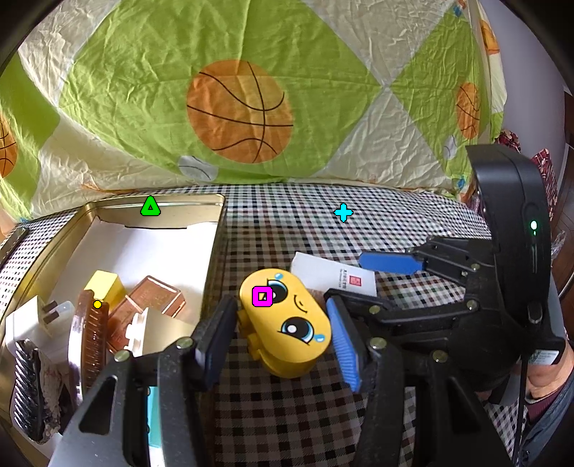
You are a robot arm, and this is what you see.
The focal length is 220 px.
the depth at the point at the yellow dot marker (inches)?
4.3 inches
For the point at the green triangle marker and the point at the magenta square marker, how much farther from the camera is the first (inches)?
3.9 inches
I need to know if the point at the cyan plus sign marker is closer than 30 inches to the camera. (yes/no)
Yes
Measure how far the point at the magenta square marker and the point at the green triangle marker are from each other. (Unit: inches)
7.4 inches
